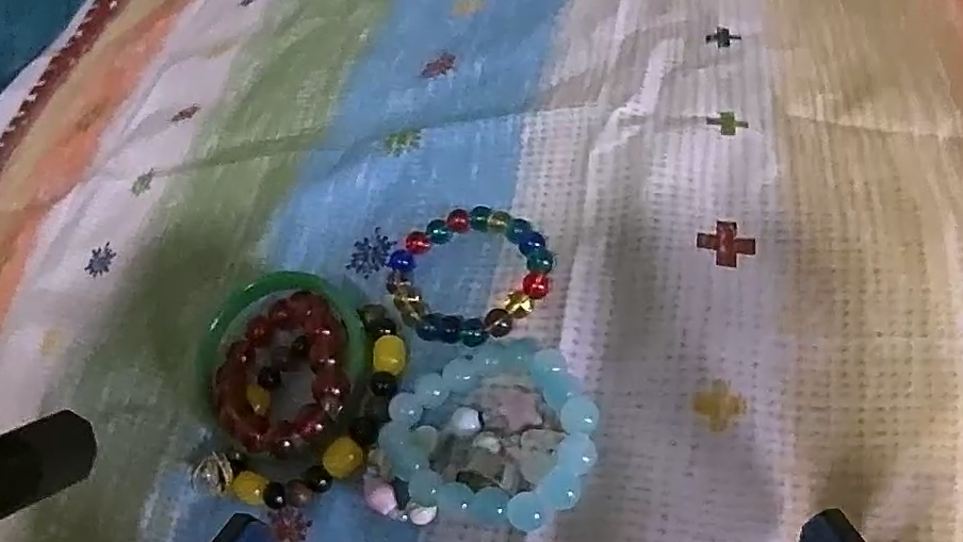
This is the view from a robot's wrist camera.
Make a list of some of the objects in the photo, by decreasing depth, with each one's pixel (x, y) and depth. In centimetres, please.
- green bangle: [238, 304]; 25.0 cm
- multicolored bead bracelet: [535, 285]; 22.6 cm
- multicolored bead bracelet: [357, 359]; 22.5 cm
- light blue bead bracelet: [406, 440]; 20.6 cm
- multicolored bead bracelet: [499, 436]; 20.4 cm

